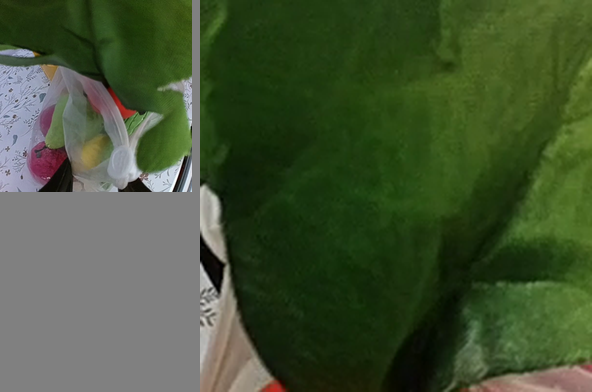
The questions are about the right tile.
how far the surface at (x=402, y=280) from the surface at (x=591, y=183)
About 2.1 cm apart.

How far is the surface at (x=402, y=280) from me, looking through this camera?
It's roughly 6.2 cm from the lens.

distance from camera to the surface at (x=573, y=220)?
Maybe 6.6 cm.

